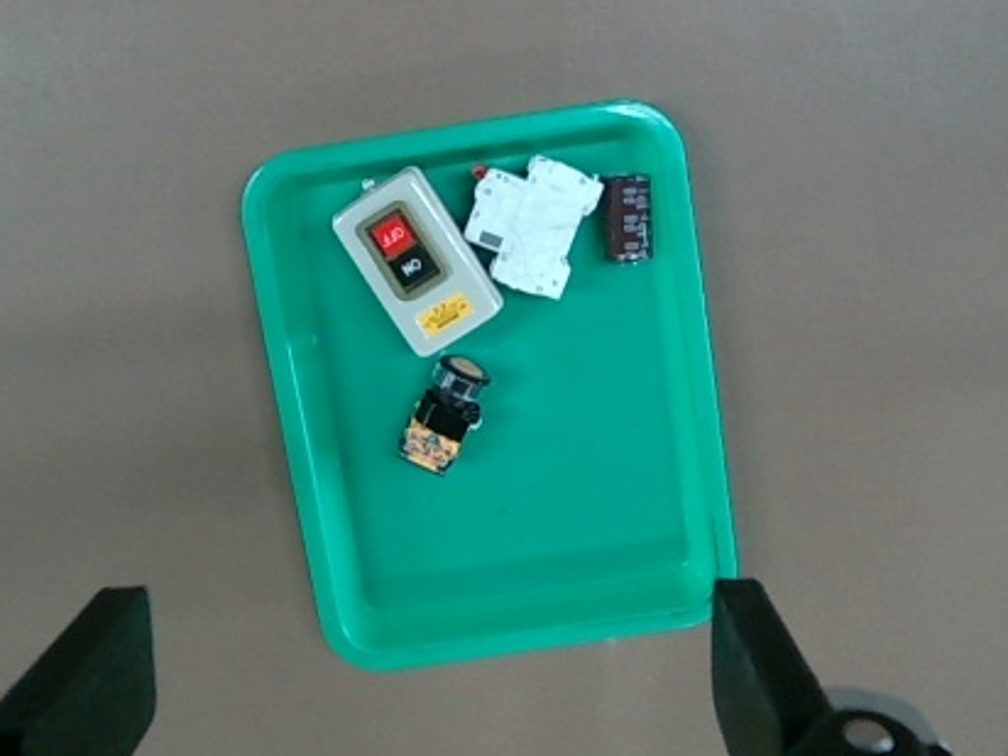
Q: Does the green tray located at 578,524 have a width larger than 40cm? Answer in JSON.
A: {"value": false}
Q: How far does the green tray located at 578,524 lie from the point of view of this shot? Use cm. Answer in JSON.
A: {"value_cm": 61.3}
